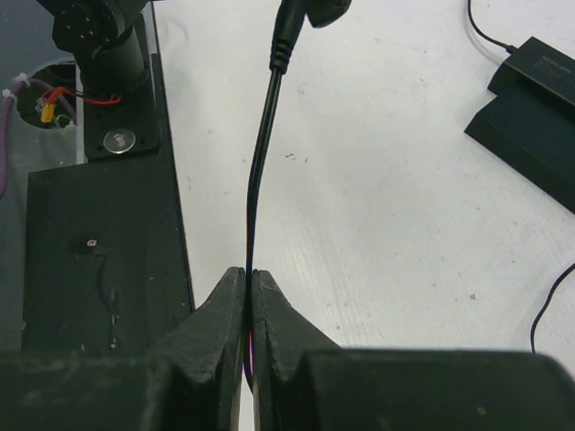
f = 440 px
**Work out which of the point at (360, 175) and the point at (411, 318) is closer to the camera.**
the point at (411, 318)

**For the point at (542, 126) and the point at (342, 51), whose distance to the camera is larger?**
the point at (342, 51)

**Find the depth of the point at (546, 280).**
37.9 centimeters

**How far off is the point at (356, 52) from whoever took this picture?**
49.9 centimeters

**What's the camera depth reading for the point at (525, 48)?**
46.4 centimeters

**Estimate the real-world distance between the point at (360, 175) and the point at (525, 48).**
22.1 centimeters

